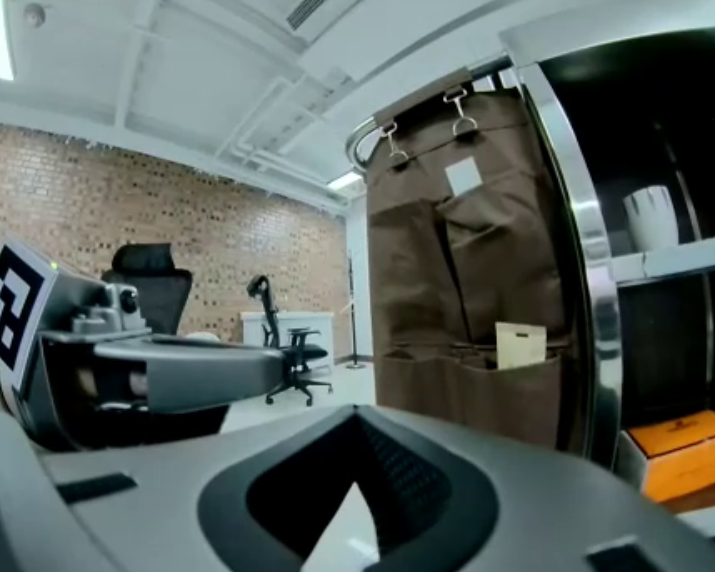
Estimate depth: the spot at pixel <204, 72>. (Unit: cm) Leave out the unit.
141.9

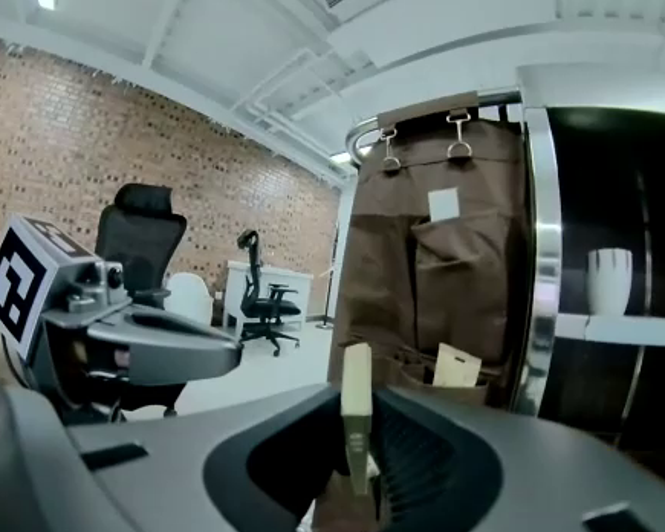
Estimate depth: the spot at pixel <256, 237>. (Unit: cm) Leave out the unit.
214.7

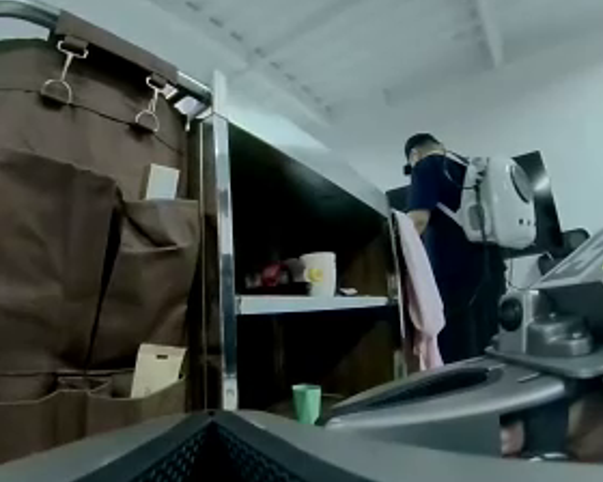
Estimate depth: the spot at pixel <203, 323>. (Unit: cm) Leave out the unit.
34.8

